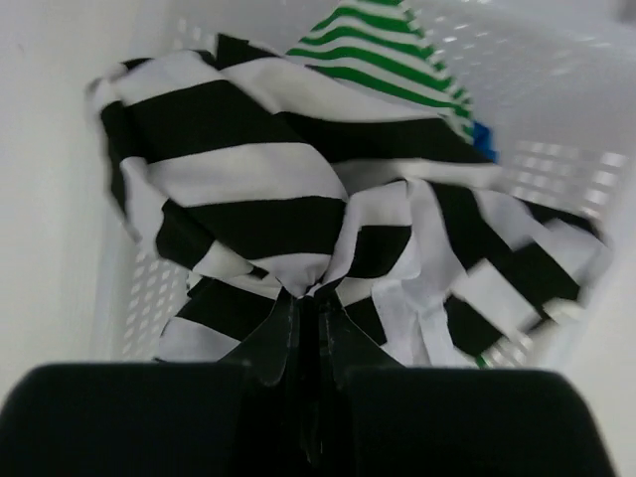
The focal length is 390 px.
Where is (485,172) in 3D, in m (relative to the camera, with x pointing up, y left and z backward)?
(0.028, -0.066, -0.152)

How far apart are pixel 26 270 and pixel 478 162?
1.147 ft

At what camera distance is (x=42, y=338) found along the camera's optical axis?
0.34 meters

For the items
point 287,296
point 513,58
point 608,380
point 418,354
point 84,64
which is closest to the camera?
point 287,296

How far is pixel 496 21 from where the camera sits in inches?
7.07

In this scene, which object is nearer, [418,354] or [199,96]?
[199,96]

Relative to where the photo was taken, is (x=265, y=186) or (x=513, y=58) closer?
(x=265, y=186)

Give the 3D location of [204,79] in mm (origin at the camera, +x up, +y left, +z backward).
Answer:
(54, 38, -128)

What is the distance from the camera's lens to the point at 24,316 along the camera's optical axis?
0.33m

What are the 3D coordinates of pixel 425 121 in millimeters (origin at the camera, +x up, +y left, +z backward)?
(45, -40, -145)

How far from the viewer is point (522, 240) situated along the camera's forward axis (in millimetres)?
155

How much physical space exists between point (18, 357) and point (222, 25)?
1.105ft

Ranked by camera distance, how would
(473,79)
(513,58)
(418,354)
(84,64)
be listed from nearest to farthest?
(418,354) < (513,58) < (473,79) < (84,64)

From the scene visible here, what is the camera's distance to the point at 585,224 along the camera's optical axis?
0.531 feet

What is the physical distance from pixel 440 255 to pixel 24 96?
304 mm

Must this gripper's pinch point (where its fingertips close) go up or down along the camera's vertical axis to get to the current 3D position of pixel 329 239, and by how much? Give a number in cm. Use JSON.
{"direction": "up", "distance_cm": 2.0}

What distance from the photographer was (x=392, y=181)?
14.3cm

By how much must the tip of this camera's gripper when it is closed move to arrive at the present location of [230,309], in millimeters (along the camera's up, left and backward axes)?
(-7, 33, 0)

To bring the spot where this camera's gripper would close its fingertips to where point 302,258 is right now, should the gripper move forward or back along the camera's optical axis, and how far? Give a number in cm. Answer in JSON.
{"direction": "back", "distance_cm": 2.6}

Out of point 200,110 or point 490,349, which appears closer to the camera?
point 200,110

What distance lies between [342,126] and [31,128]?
0.26 meters

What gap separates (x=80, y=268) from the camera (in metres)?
0.31

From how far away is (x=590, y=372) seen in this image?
33.6 cm

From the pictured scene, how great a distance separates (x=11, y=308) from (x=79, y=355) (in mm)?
68

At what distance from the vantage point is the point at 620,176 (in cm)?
26.5

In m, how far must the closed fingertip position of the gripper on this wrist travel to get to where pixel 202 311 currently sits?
0.04
